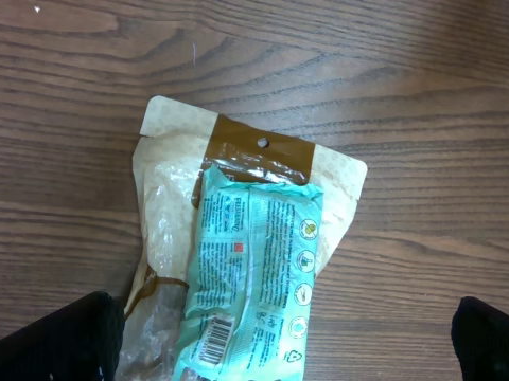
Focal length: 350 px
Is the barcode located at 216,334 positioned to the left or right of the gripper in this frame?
left

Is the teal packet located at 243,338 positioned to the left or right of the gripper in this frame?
left

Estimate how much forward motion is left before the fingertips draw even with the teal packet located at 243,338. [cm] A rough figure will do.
about 7 centimetres

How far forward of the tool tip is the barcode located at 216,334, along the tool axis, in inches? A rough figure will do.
about 3 inches

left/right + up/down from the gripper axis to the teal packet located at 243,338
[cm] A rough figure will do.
left by 2 centimetres / down by 9 centimetres

